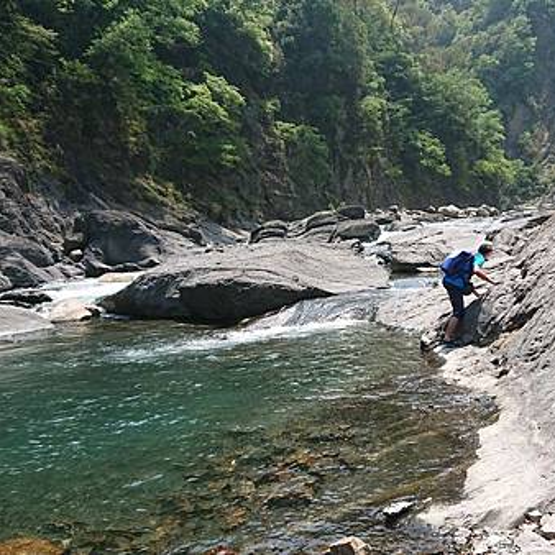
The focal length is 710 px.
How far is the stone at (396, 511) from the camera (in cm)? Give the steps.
Endpoints: (383, 520), (416, 500)
Physical size: about 31.8 cm
Size in the image = sqrt((416 - 383)^2 + (520 - 500)^2) = 39 px
Depth = focal length * physical size / size in the image = 710 * 31.8 / 39 = 578.9 cm
